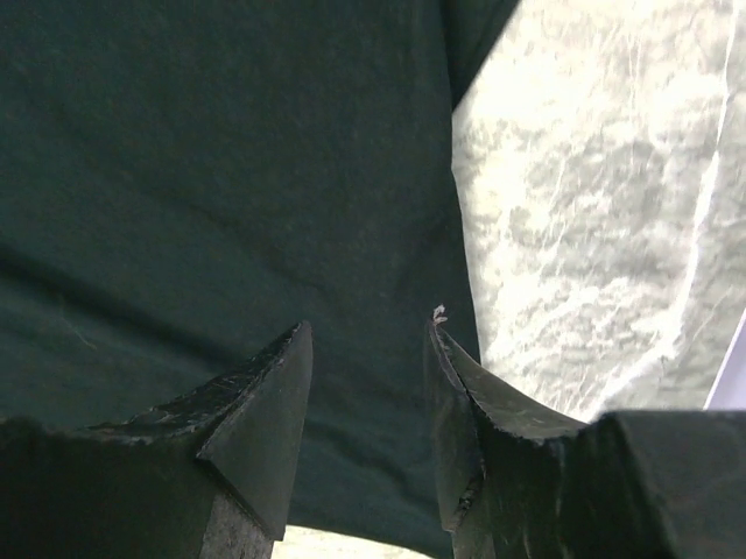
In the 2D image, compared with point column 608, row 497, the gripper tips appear higher.
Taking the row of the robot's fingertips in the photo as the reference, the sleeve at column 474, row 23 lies above it.
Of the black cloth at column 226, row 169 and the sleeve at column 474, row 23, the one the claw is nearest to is the black cloth.
